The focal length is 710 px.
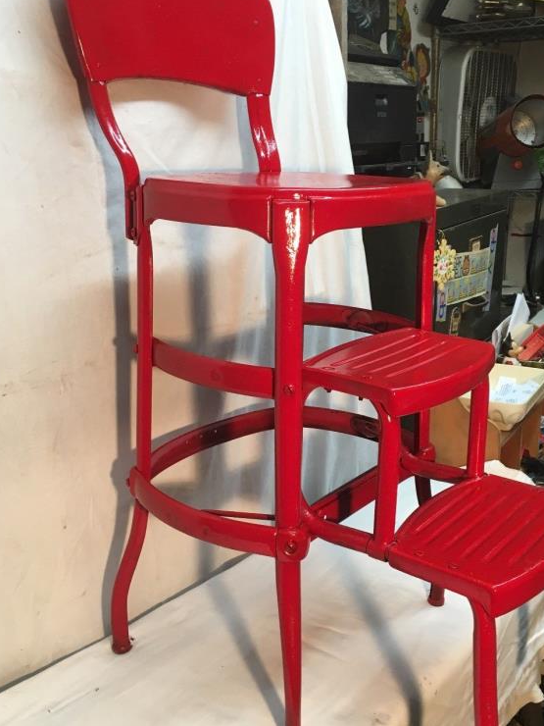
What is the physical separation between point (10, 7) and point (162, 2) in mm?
168

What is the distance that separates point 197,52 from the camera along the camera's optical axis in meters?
0.89

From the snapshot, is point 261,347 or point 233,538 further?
point 261,347

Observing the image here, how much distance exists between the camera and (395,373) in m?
0.73

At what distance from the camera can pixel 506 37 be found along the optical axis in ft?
8.20

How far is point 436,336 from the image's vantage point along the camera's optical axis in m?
0.89

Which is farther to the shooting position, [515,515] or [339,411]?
[339,411]

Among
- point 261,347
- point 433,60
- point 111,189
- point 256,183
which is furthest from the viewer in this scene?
point 433,60

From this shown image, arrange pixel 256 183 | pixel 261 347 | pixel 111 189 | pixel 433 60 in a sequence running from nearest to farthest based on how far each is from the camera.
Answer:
pixel 256 183 → pixel 111 189 → pixel 261 347 → pixel 433 60

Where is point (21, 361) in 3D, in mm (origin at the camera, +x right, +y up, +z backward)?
(-300, 2, -866)

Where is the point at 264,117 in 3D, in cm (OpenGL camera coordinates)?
(-1, 34, -100)

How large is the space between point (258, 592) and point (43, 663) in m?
0.31

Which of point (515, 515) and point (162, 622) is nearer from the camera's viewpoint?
point (515, 515)

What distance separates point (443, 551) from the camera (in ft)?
2.36

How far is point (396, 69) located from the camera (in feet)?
5.51

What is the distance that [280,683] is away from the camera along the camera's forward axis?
0.88 m

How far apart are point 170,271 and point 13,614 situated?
495 millimetres

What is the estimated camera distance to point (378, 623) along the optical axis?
38.8 inches

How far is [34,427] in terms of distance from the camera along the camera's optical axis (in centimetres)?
89

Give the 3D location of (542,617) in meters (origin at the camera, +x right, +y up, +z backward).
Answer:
(0.43, -0.40, -1.12)

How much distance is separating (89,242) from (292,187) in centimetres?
34

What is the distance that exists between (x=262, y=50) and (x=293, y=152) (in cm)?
22

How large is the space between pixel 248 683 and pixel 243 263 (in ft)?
1.98
